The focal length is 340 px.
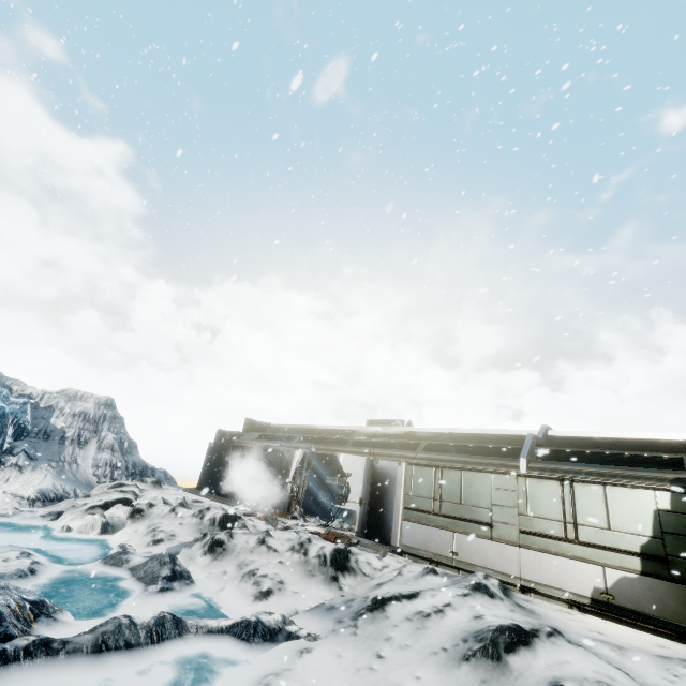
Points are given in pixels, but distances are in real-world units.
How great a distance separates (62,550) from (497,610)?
11995 millimetres

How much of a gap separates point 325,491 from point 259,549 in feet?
51.7

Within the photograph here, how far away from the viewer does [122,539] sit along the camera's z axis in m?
11.1

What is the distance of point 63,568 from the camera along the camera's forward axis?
824 cm

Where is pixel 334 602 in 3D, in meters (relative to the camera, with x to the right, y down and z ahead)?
(-0.18, 5.92, 7.81)

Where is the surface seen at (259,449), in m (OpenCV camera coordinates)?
(-4.33, 5.56, 17.89)

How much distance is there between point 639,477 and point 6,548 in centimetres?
1587

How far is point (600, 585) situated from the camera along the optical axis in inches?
306

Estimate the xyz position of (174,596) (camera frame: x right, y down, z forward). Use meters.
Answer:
(-3.74, 5.61, 7.59)

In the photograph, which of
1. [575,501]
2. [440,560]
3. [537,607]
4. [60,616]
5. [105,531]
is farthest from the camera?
[105,531]

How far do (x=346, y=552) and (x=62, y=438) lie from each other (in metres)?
18.3

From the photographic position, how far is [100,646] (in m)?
5.09

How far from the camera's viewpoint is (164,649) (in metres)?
5.54

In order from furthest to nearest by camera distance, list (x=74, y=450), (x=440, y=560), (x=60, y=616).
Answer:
1. (x=74, y=450)
2. (x=440, y=560)
3. (x=60, y=616)

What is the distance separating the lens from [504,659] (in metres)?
5.22

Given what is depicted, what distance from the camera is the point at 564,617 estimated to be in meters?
7.30

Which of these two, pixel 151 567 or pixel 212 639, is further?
pixel 151 567

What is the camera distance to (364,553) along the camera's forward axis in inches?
412

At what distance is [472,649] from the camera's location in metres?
5.48

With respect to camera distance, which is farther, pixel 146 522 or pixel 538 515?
pixel 146 522

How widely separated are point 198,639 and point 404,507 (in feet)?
23.7

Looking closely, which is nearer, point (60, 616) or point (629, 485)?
point (60, 616)

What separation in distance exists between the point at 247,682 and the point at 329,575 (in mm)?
3943
